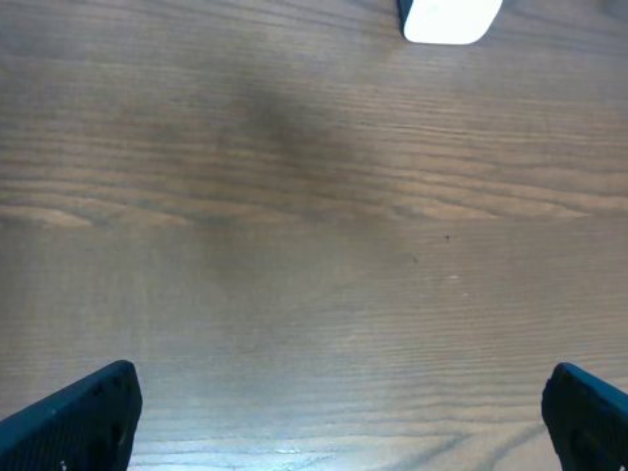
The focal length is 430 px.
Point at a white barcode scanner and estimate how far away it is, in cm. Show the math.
Pixel: (442, 21)
Endpoints: (402, 22), (492, 22)
Apparent size = 492 - 402 = 90 px
Physical size ≈ 9.0 cm
Depth = focal length · physical size / apparent size = 430 · 9.0 / 90 = 43.0 cm
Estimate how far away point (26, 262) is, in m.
0.304
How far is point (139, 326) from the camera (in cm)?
30.9
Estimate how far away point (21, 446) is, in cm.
6.3
